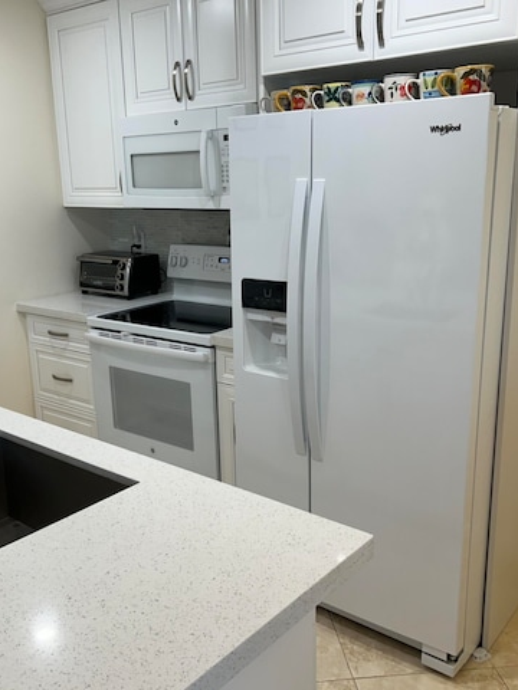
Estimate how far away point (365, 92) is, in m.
2.057
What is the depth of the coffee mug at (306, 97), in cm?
218.2
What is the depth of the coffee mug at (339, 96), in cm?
210.0
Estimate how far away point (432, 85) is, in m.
1.932
